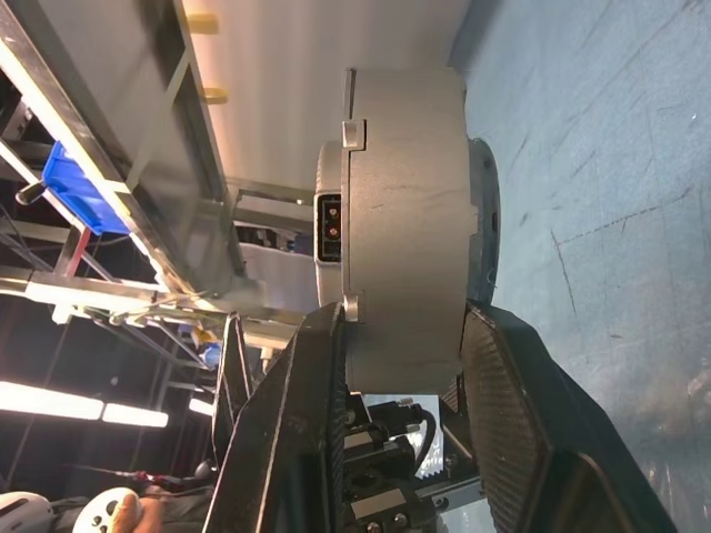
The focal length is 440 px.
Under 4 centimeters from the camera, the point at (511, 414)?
no

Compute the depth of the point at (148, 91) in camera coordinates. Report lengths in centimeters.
In camera coordinates, the point at (148, 91) has a depth of 54.7 centimeters.

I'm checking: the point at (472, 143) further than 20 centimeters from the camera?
no

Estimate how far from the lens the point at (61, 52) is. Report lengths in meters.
In this image, the depth of the point at (61, 52) is roughly 0.373 meters.

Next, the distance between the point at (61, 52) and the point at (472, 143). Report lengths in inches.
As the crow flies, the point at (61, 52) to the point at (472, 143) is 16.7 inches.

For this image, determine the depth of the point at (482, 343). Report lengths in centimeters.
From where the picture was taken, the point at (482, 343) is about 8.1 centimeters away.

